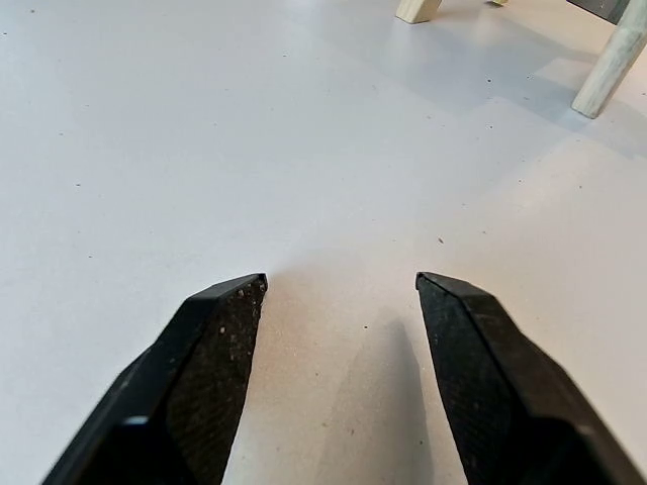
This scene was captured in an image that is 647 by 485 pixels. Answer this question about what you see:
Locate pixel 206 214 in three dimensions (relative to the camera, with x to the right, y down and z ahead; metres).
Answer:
(-0.051, -0.019, 0.124)

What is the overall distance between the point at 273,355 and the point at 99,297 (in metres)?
0.060

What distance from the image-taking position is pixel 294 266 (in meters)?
0.117

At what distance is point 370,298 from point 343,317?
1.4 cm

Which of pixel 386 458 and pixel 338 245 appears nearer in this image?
pixel 386 458

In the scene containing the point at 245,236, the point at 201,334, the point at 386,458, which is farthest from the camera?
the point at 245,236

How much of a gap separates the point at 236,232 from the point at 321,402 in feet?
0.232

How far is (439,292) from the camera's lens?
0.081 metres

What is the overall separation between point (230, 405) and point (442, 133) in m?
0.186

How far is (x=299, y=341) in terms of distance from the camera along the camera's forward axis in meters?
0.102

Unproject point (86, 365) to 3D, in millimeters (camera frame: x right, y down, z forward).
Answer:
(-72, 30, 90)

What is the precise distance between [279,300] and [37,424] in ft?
0.238

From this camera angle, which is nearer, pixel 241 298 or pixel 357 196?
pixel 241 298

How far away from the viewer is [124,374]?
5.6 centimetres

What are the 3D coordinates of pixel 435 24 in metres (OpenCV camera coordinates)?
(0.098, -0.227, 0.293)

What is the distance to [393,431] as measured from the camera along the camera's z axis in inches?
3.60

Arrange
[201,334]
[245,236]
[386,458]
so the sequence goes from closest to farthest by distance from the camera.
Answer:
[201,334]
[386,458]
[245,236]

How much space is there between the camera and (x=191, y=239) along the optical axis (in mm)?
117

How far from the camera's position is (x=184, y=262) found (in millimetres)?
111

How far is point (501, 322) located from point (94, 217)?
138 mm

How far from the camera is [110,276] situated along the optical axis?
0.105 metres

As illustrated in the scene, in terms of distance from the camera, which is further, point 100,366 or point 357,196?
point 357,196

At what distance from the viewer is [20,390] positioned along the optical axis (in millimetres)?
84
